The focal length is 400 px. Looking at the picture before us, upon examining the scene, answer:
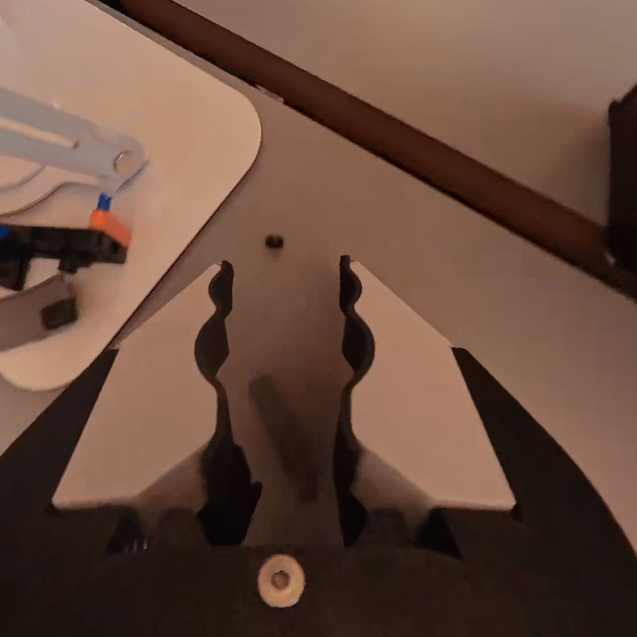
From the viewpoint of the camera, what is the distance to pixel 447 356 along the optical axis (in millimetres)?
94

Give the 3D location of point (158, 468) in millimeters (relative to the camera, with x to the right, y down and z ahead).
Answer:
(-27, 25, 66)

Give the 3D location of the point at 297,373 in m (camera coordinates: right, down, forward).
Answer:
(-0.009, 0.022, 0.165)

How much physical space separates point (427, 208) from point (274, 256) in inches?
2.70

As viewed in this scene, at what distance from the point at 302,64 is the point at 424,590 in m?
0.212

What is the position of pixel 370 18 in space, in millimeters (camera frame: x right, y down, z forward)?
(25, -147, 193)

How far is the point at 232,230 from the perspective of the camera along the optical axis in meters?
0.179

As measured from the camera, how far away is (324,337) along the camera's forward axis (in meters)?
0.167

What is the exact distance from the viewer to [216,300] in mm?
112

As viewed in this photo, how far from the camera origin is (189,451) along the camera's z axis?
2.68 inches

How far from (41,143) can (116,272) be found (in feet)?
0.198

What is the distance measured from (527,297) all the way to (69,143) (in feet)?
0.721

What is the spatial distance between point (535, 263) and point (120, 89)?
0.210 m

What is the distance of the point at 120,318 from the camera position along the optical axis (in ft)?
0.561

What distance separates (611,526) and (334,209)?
0.142 meters

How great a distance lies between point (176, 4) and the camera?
0.669ft

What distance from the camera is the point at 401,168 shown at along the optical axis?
0.599ft

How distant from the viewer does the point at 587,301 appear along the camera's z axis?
163 mm
